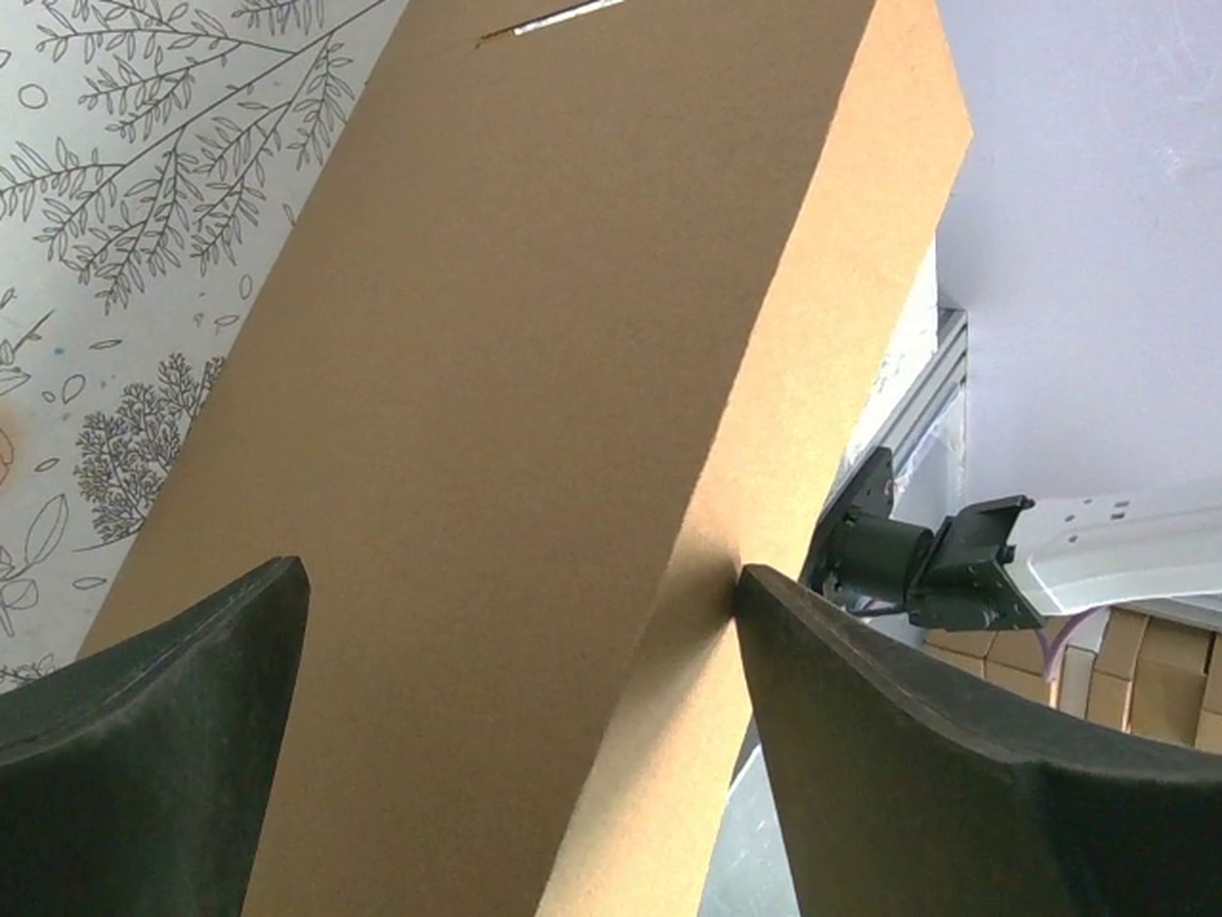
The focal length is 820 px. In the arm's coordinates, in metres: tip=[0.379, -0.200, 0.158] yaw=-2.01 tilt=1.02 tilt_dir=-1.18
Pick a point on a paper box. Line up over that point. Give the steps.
Paper box: pixel (527, 419)
Spot straight below the gripper: (325, 511)
Gap right in the image: about 0.006 m
Gap up in the image: about 0.026 m
Image right, in the arm's axes = (cos(yaw), sin(yaw)) = (cos(-2.01), sin(-2.01)) = (-0.425, -0.905)
Image up, in the arm's axes = (-sin(yaw), cos(yaw)) = (0.905, -0.425)
Move = gap right * image right + gap up * image up = 0.006 * (-0.425, -0.905) + 0.026 * (0.905, -0.425) = (0.021, -0.016) m
Goal = tip + move = (0.379, -0.200) + (0.021, -0.016) = (0.400, -0.216) m
Distance to move = sqrt(0.021^2 + (-0.016)^2) = 0.026 m
Lined up before moving (within 0.02 m)? 0.026 >= 0.02, so no
